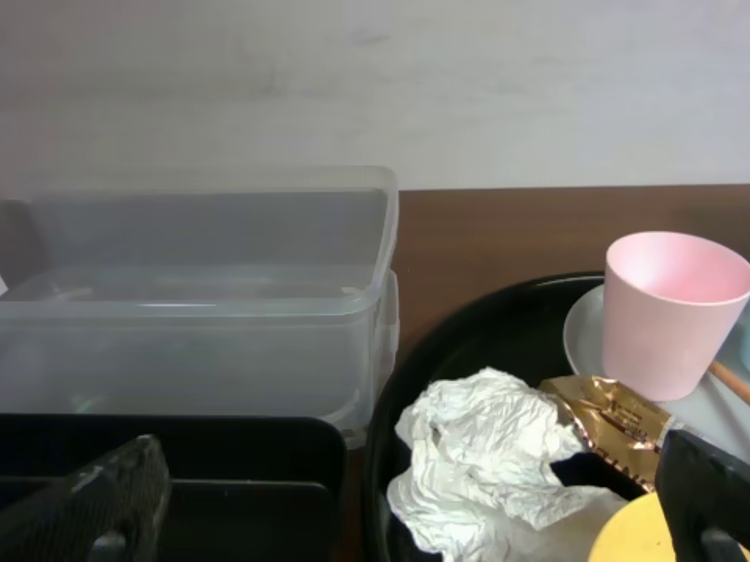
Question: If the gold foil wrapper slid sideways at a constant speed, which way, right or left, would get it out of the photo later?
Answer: left

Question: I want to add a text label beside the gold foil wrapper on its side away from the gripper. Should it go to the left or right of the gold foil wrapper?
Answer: right

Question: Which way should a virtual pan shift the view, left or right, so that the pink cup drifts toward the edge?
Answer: left

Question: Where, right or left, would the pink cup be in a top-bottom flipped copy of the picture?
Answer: right

